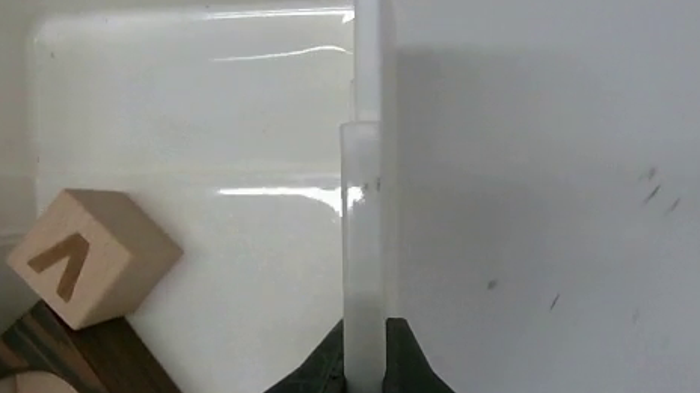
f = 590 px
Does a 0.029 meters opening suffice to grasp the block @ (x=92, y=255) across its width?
no
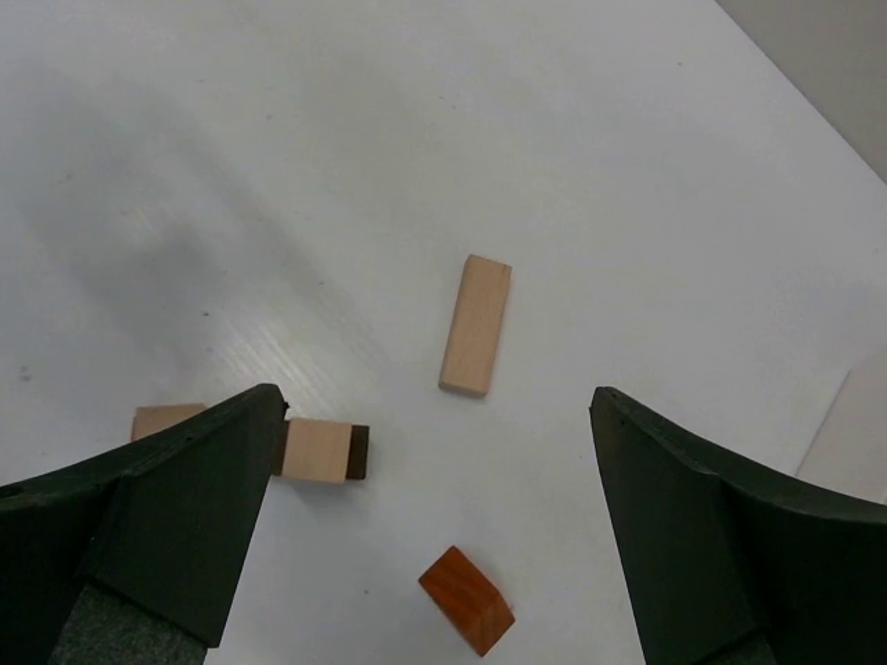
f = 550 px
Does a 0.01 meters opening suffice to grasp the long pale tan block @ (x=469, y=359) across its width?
no
